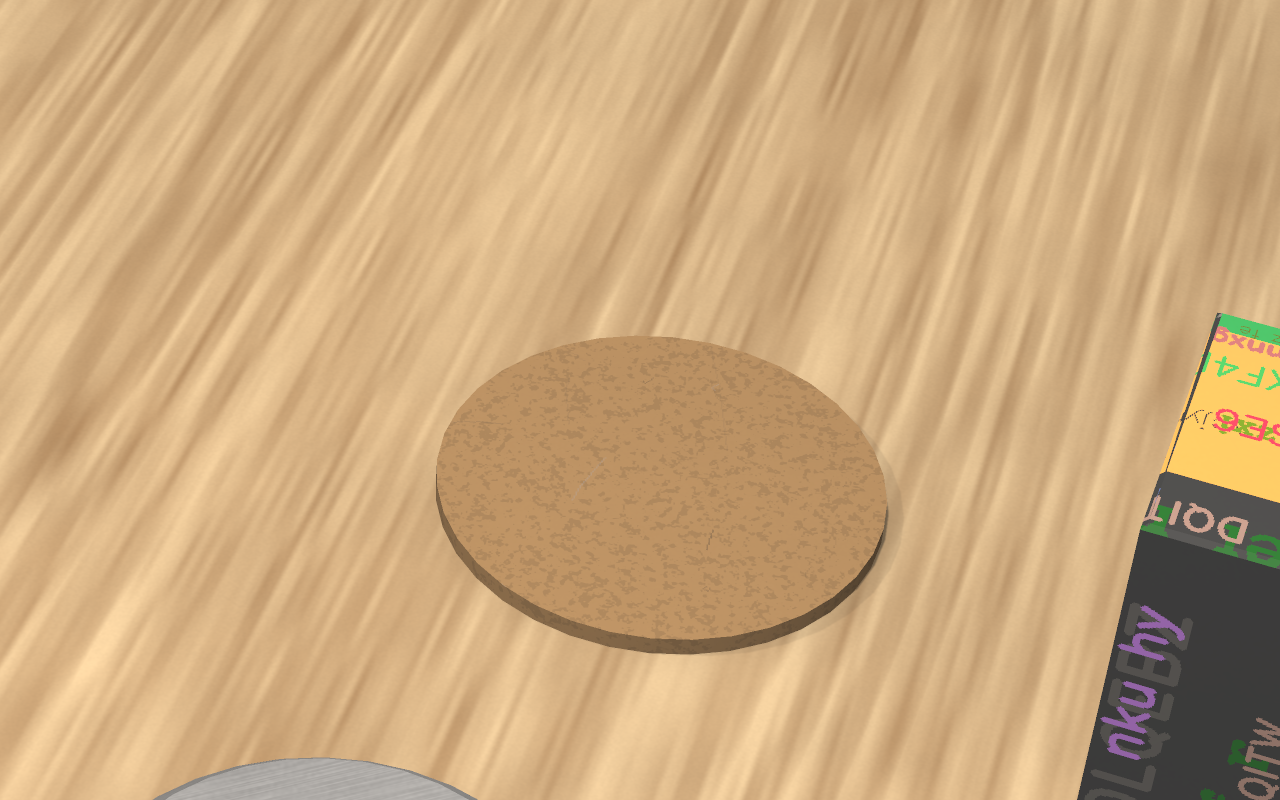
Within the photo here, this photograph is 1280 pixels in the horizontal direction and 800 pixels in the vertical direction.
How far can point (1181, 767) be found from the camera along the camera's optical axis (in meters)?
0.504

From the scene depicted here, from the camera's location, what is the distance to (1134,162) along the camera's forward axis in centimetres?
84.5

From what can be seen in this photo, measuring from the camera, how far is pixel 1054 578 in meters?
0.736

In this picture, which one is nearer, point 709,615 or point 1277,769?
point 1277,769

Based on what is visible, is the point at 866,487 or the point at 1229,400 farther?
the point at 866,487

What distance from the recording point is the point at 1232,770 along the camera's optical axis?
501 mm

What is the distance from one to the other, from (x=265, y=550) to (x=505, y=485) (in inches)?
1.98

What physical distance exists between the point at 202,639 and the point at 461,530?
5.7 cm

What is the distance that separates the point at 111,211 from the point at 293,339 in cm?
5.8

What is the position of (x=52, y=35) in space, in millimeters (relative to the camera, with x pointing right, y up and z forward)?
(-135, 84, 847)

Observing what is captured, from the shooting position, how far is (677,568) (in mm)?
723

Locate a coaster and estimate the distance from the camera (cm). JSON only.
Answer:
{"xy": [660, 495], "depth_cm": 73.9}

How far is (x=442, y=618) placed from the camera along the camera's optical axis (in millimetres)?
713

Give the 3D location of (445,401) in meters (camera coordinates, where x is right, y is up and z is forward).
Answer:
(-0.040, 0.000, 0.761)

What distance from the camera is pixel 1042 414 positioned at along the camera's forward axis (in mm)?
774

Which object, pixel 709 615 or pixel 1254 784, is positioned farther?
pixel 709 615

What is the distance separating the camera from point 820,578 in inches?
28.52

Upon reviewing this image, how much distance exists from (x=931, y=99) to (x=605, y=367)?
133 millimetres
